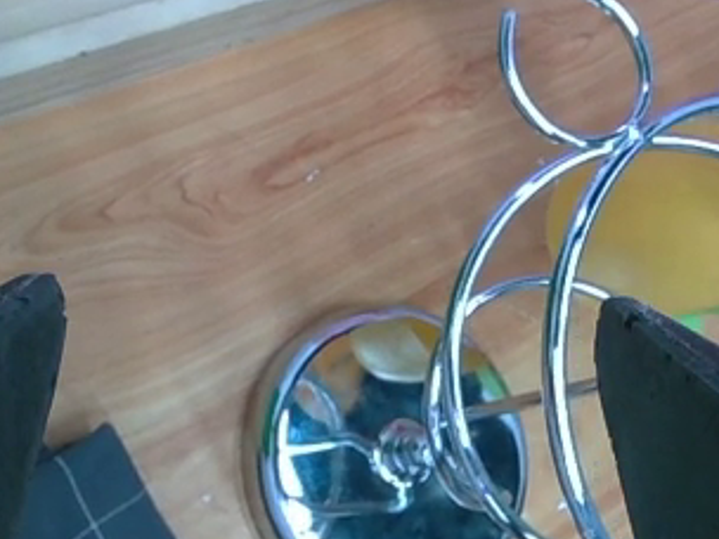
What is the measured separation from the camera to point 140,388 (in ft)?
1.371

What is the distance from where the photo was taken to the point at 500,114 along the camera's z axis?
548 mm

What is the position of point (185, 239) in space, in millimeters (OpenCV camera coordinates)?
(-84, -15, 444)

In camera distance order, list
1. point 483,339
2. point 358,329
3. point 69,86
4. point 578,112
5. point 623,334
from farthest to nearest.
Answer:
1. point 578,112
2. point 483,339
3. point 358,329
4. point 69,86
5. point 623,334

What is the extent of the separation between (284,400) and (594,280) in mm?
152

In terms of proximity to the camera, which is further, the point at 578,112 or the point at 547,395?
the point at 578,112

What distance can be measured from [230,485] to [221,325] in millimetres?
73

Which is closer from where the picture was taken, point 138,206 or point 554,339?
point 554,339

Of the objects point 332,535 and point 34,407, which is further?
point 332,535

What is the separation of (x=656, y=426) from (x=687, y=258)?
0.241 meters

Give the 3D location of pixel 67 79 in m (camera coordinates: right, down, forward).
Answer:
(-0.132, -0.086, 0.407)

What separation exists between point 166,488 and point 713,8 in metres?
0.506

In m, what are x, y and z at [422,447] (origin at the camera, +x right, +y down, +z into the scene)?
(0.029, 0.083, 0.444)

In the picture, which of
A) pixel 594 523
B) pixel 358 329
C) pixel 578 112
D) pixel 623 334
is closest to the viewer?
pixel 623 334

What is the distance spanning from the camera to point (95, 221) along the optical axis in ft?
1.398

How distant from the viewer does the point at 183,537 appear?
0.411m

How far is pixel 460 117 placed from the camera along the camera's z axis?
53.4 cm

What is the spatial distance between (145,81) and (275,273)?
0.115 meters

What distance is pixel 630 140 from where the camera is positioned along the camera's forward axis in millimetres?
228

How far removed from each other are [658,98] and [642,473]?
526 mm

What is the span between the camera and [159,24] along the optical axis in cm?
40.6

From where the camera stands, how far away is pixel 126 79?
443mm

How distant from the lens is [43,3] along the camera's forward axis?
43.4 cm
